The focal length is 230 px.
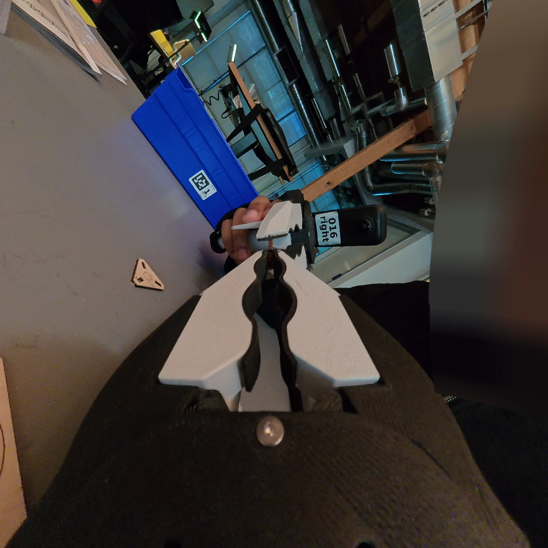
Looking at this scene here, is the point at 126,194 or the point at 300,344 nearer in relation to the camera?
the point at 300,344

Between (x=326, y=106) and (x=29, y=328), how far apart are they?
225.71 inches

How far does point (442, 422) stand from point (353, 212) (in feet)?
0.777

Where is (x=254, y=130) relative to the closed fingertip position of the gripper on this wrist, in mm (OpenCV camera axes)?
(-130, -940, 1371)

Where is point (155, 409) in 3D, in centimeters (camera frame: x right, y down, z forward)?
(-3.0, 3.4, 5.7)

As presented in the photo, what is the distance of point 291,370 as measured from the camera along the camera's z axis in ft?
0.252

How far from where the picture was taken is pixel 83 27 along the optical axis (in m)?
0.378

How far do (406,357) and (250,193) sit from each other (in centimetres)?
37.7

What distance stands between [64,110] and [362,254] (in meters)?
3.816

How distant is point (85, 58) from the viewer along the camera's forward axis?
28.8 cm

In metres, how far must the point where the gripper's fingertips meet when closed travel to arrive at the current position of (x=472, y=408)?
0.262

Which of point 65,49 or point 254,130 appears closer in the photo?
point 65,49

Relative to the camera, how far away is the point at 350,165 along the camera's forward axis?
2751 mm

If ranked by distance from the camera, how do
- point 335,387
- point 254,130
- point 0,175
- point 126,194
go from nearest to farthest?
point 335,387 < point 0,175 < point 126,194 < point 254,130

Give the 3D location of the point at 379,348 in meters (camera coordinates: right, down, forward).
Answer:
(0.034, 0.024, 0.073)

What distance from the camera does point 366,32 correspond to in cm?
312.1

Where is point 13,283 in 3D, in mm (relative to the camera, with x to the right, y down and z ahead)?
(-112, 4, 98)

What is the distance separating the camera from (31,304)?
0.101 metres

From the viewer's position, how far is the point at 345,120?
4.165 m

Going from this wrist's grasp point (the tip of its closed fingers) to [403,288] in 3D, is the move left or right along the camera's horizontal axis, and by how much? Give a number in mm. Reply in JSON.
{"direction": "right", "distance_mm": 217}

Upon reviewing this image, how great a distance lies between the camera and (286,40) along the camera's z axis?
4.958 metres

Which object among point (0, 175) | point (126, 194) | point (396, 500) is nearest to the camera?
point (396, 500)

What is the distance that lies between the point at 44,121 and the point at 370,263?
11.070ft

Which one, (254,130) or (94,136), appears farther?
(254,130)

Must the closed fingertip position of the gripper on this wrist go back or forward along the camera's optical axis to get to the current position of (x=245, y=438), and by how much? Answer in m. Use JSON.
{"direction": "back", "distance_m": 0.104}

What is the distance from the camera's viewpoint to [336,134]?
4.850 m

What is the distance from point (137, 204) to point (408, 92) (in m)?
3.521
